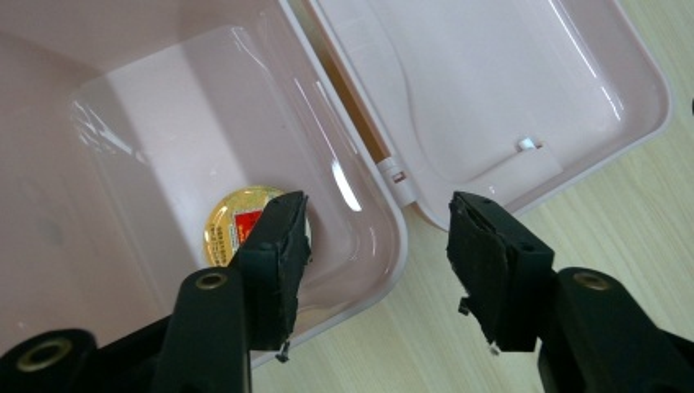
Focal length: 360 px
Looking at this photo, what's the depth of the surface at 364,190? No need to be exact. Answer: Approx. 6 inches
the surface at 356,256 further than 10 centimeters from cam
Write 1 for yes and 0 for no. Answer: 1
